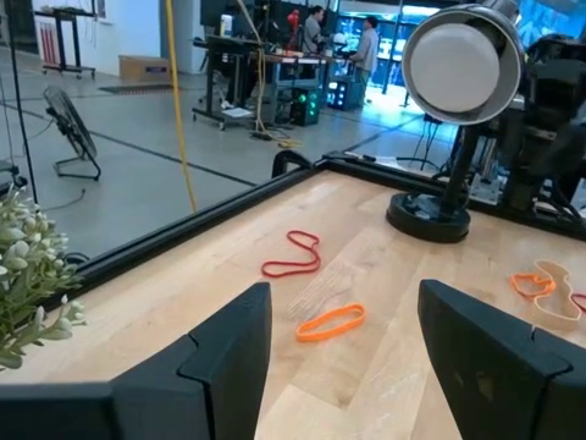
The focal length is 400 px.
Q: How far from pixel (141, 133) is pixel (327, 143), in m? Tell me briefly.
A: The distance separating pixel (327, 143) and pixel (141, 133) is roughly 2.057 m.
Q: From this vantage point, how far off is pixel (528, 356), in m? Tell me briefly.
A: From where the picture was taken, pixel (528, 356) is about 0.062 m away.
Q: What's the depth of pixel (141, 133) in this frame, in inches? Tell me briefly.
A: Measured from the camera, pixel (141, 133) is 165.5 in away.
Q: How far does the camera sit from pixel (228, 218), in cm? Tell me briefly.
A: From where the picture was taken, pixel (228, 218) is about 54.3 cm away.
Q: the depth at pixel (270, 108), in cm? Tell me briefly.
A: The camera is separated from pixel (270, 108) by 499.1 cm.
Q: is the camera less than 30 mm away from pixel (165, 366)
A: no
